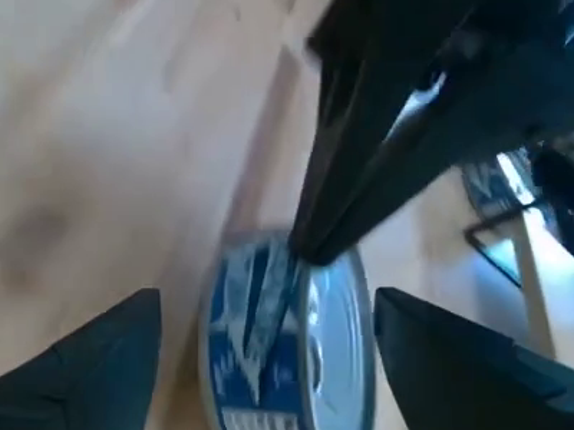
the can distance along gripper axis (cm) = 1
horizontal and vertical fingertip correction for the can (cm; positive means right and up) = [0, -1]
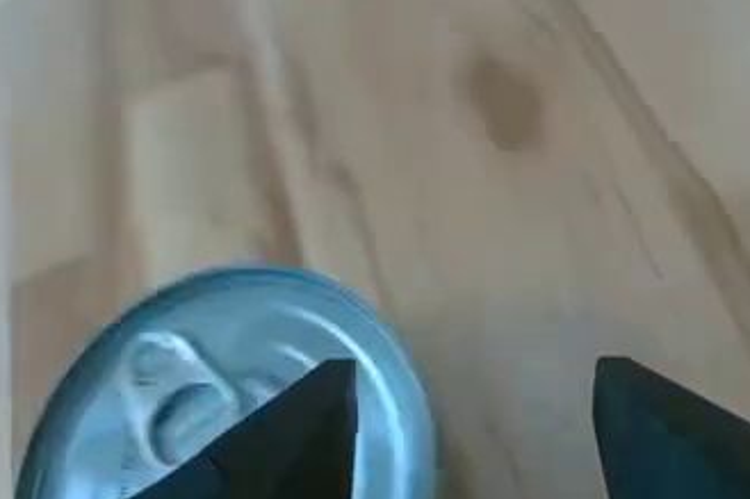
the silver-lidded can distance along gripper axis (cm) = 4
